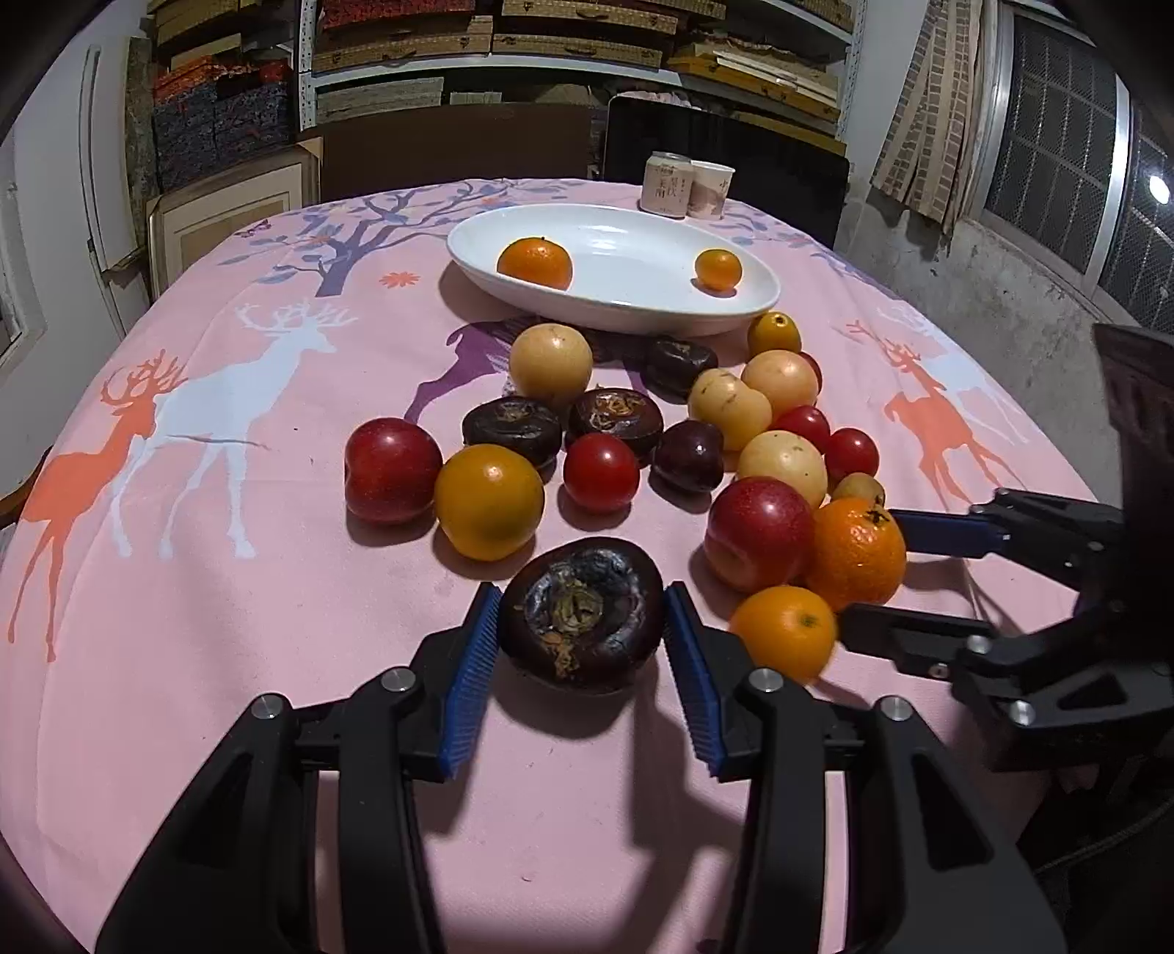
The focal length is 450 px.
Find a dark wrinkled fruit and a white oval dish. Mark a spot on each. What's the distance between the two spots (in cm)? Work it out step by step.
Dark wrinkled fruit: at (580, 621), depth ≈ 10.8 cm
White oval dish: at (633, 260), depth ≈ 37.0 cm
Difference across the image ≈ 24.1 cm
Depth difference = 37.0 - 10.8 = 26.2 cm
Straight-line distance = sqrt(difference across the image^2 + depth difference^2) = sqrt(24.1^2 + 26.2^2) = 35.6 cm
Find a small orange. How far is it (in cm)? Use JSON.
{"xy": [532, 260], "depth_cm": 24.6}
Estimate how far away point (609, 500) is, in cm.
16.5
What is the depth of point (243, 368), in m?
0.21
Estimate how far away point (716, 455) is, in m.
0.18
